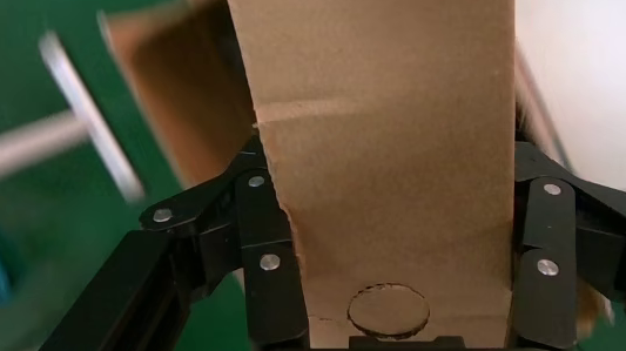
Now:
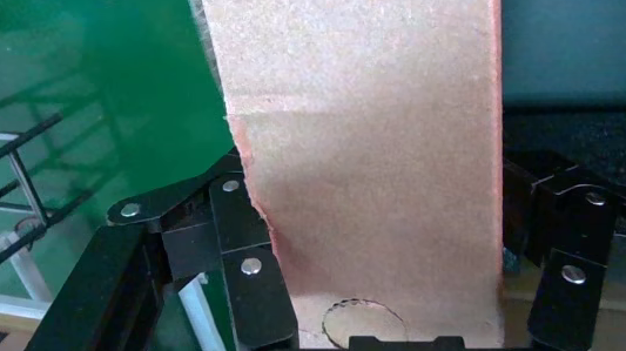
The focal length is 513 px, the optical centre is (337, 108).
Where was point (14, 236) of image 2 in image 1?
out of view
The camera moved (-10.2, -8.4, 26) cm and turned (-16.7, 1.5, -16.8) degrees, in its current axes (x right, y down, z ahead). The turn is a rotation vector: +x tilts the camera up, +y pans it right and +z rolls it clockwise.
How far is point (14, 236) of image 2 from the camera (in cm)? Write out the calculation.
In image 1: out of view, so can't triangulate
Depth by eye ≈ 167.0 cm
